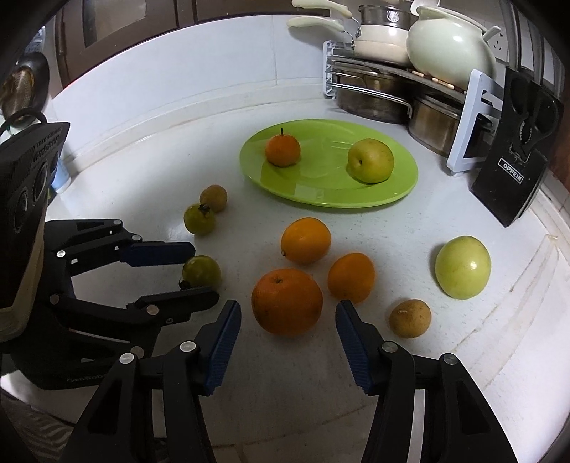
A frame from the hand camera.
Input: Before the grasp: does the large orange at (285,298) fit within a 8 centimeters grip aperture?
Output: Yes
Input: For the log: distance between the large orange at (285,298) and the green plate at (319,180)?
Output: Straight-line distance, the large orange at (285,298) to the green plate at (319,180): 15.5 centimeters.
Input: I'd like to know which is nearer the camera: the green plate or the large orange at (285,298).
Output: Weighing the green plate against the large orange at (285,298) for camera distance, the nearer is the large orange.
